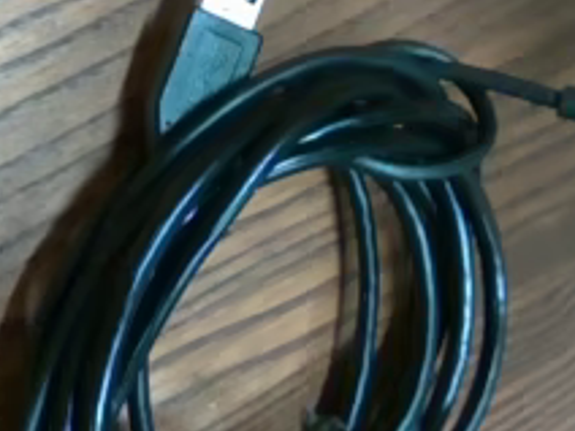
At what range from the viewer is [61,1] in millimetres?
163

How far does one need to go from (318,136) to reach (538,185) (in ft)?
0.313

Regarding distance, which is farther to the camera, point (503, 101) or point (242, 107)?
point (503, 101)

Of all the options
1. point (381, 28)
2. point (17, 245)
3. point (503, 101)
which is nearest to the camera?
point (17, 245)

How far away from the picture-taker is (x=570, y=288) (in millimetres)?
263

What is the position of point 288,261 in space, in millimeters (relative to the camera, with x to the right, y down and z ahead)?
(-1, 10, 203)

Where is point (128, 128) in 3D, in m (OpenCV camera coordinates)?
(-0.032, -0.017, 0.175)

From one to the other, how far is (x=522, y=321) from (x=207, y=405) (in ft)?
0.324

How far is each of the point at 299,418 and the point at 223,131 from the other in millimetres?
78

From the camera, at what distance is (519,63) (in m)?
0.240

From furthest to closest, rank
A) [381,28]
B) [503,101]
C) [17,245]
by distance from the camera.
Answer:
[503,101]
[381,28]
[17,245]

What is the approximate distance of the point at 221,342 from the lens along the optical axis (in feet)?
0.640

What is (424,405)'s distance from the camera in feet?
0.689

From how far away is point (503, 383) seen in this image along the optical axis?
0.251 m

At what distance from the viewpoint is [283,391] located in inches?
8.15

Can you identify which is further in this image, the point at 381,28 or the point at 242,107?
the point at 381,28

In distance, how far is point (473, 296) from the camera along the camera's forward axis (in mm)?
208

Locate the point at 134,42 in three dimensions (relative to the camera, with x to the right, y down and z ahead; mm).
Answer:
(-31, -35, 173)

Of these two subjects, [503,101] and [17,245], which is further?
[503,101]

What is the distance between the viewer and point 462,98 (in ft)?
0.710

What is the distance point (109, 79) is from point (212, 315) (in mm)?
56
